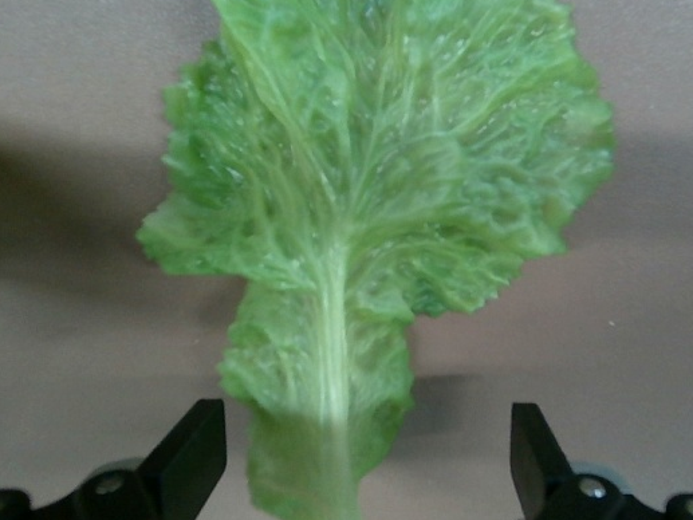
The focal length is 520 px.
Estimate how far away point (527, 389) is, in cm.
17.0
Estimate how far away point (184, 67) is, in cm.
13.8
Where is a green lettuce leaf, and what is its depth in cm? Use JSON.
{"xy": [378, 173], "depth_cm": 12.9}
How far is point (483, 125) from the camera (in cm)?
13.4
